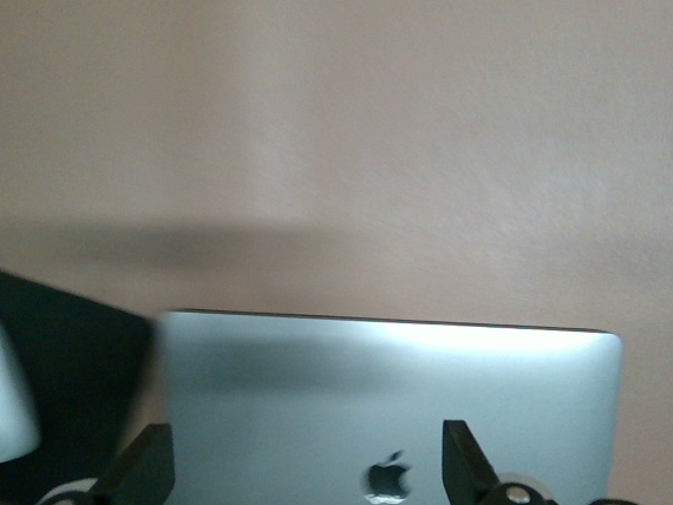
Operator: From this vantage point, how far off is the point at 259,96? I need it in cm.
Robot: I'd say 30.3 cm.
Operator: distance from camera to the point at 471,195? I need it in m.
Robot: Somewhere near 0.306 m.
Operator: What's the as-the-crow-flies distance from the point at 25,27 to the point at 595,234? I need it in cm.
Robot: About 40.3 cm.
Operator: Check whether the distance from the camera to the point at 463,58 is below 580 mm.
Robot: Yes
